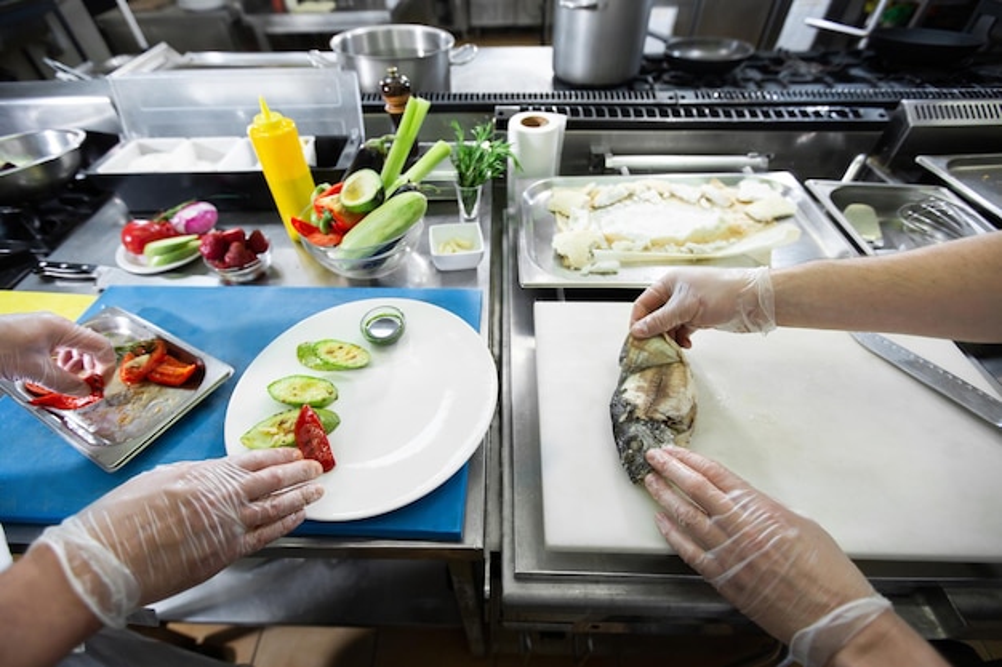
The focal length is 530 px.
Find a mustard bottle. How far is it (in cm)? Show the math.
Pixel: (282, 163)
Edge pixels: (263, 98), (298, 239)
Apparent size = √((298 - 263)² + (239 - 98)²) = 145 px
True size ≈ 20.4 cm
Distance = focal length × true size / apparent size = 530 × 20.4 / 145 = 74.6 cm
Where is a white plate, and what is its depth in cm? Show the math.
Pixel: (384, 405)
Edge pixels: (224, 427), (496, 389)
Apparent size = √((496 - 224)² + (427 - 389)²) = 275 px
True size ≈ 30.2 cm
Distance = focal length × true size / apparent size = 530 × 30.2 / 275 = 58.2 cm
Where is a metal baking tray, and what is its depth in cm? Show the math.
Pixel: (647, 274)
Edge pixels: (519, 242), (833, 226)
Apparent size = √((833 - 519)² + (242 - 226)²) = 314 px
True size ≈ 48.4 cm
Distance = focal length × true size / apparent size = 530 × 48.4 / 314 = 81.7 cm
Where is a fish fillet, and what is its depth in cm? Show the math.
Pixel: (652, 400)
Edge pixels: (637, 482), (661, 336)
Apparent size = √((661 - 637)² + (482 - 336)²) = 148 px
True size ≈ 15.7 cm
Distance = focal length × true size / apparent size = 530 × 15.7 / 148 = 56.2 cm
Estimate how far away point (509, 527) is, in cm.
54.5
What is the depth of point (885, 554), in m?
0.501
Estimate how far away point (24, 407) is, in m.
0.591
